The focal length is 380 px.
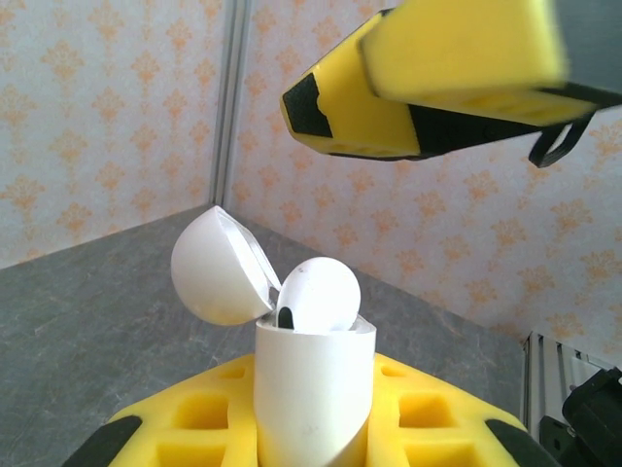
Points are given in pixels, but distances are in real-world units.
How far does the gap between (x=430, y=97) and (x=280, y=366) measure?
0.068 meters

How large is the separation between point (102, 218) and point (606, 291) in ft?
2.848

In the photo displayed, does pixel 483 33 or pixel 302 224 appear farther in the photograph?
pixel 302 224

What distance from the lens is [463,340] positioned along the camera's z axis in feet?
2.025

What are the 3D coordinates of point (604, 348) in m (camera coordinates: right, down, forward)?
(0.498, 0.190, 0.631)

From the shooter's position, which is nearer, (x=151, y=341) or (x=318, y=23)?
(x=151, y=341)

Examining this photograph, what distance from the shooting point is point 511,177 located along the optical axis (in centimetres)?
62.8

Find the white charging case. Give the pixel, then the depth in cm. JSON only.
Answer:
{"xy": [313, 389], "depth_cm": 5.6}

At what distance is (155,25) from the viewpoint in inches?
25.47

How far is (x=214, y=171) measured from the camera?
907 mm

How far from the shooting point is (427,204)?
0.709 m

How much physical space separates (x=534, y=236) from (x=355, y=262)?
337mm

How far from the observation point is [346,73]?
13.9 centimetres

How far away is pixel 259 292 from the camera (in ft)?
0.202

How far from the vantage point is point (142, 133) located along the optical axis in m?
0.707

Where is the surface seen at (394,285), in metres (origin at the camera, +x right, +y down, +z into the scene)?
(0.181, 0.105, 0.788)

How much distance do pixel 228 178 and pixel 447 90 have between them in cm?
86.3
